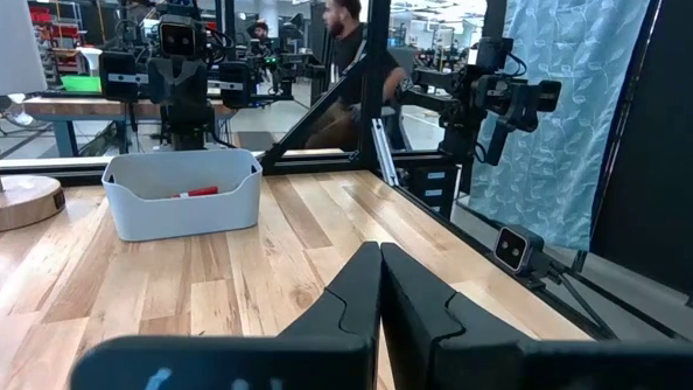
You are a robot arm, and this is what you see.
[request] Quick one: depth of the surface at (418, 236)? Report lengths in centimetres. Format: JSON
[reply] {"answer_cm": 54.0}
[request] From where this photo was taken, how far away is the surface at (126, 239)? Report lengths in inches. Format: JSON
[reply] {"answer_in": 18.9}
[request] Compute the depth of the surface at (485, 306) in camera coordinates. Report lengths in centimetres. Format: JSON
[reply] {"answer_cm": 39.6}
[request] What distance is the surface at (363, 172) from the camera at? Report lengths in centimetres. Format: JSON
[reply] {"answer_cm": 80.9}
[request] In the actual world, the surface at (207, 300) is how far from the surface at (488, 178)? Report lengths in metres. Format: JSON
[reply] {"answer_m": 2.617}
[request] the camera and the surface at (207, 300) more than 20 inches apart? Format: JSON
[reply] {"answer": false}
